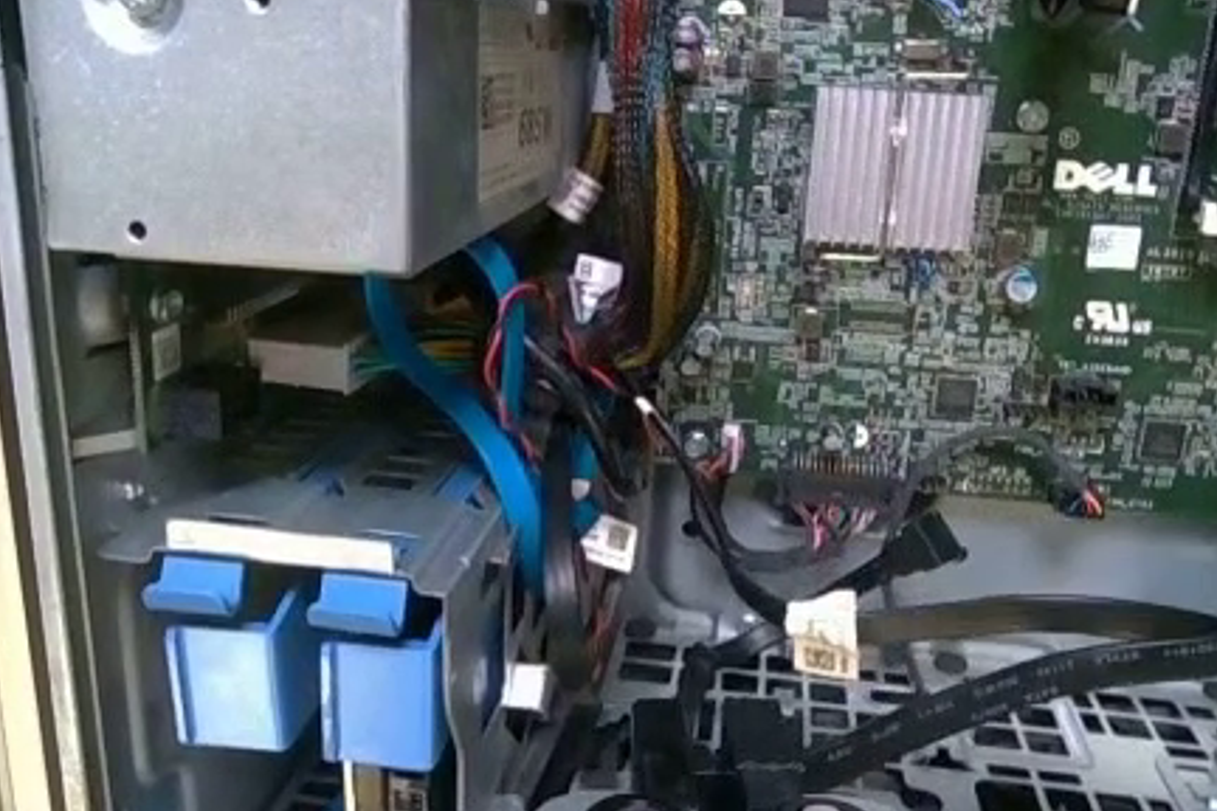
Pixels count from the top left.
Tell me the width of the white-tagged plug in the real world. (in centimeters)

approximately 1.4 cm

